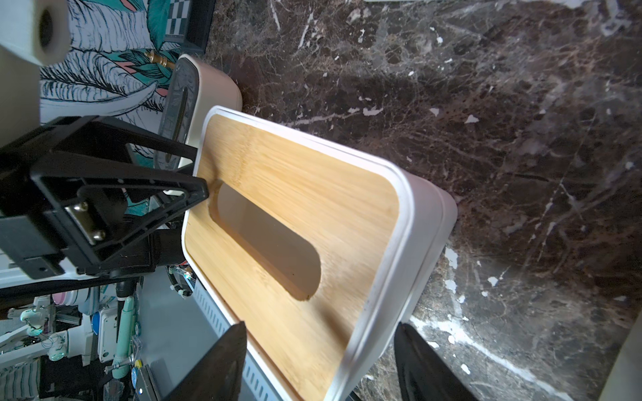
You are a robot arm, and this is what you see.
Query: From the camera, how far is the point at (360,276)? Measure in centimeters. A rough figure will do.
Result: 9 centimeters
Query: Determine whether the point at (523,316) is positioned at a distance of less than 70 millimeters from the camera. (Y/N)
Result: N
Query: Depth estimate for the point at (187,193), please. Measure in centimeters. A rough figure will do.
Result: 17 centimeters
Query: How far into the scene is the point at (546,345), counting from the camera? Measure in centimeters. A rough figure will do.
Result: 14 centimeters
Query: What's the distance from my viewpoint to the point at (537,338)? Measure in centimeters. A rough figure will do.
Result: 15 centimeters
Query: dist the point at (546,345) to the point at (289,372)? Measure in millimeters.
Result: 163 millimeters
